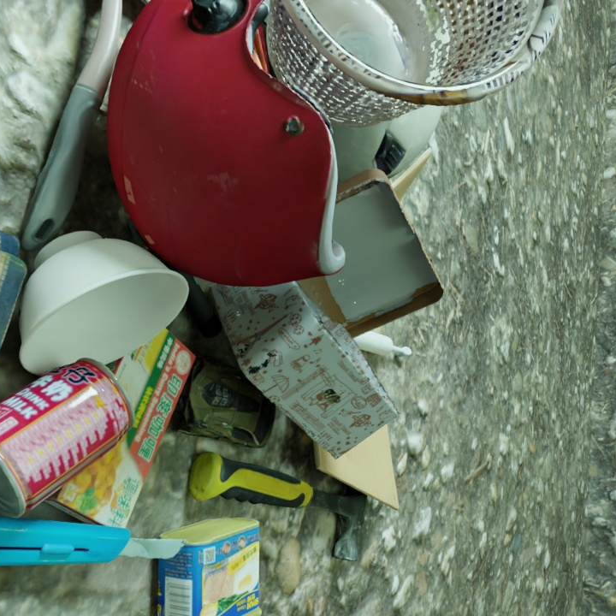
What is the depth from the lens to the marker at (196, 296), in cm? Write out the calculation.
Opposite edges: (128, 220), (209, 338)
Physical span across the line of sight ≈ 12.0 cm
Span in pixels = √((209 − 128)² + (338 − 220)²) = 143 px
Focal length ≈ 790 px
Depth = focal length × physical span ÷ span in pixels = 790 × 12.0 ÷ 143 = 66.3 cm
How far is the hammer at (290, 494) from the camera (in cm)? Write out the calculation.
Opposite edges: (188, 479), (361, 529)
Physical span across the line of sight ≈ 18.8 cm
Span in pixels = √((361 − 188)² + (529 − 479)²) = 180 px
Depth = focal length × physical span ÷ span in pixels = 790 × 18.8 ÷ 180 = 82.5 cm
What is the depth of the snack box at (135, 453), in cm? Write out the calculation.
Opposite edges: (169, 332), (82, 521)
Physical span across the line of sight ≈ 15.9 cm
Span in pixels = √((169 − 82)² + (521 − 332)²) = 208 px
Depth = focal length × physical span ÷ span in pixels = 790 × 15.9 ÷ 208 = 60.4 cm
